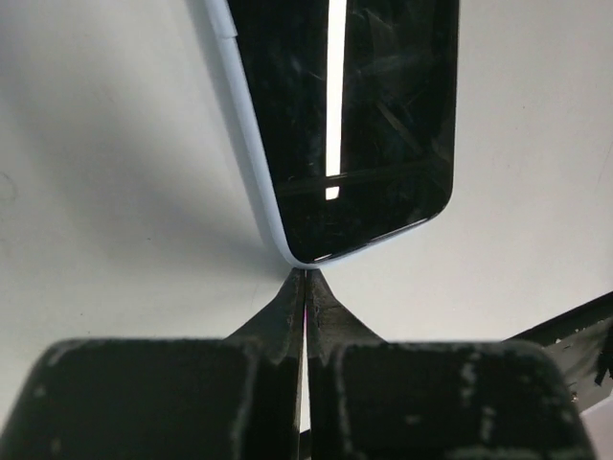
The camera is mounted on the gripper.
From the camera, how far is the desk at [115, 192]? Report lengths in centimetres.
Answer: 11.3 cm from the camera.
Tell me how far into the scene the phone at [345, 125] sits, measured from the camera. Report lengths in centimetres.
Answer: Close to 13.1 cm.
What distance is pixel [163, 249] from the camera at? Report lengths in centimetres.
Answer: 12.6 cm or so.
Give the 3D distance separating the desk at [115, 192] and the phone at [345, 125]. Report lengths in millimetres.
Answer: The distance is about 78 mm.
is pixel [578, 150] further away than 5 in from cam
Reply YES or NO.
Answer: YES
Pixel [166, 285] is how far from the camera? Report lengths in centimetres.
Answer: It's 13.2 cm away.
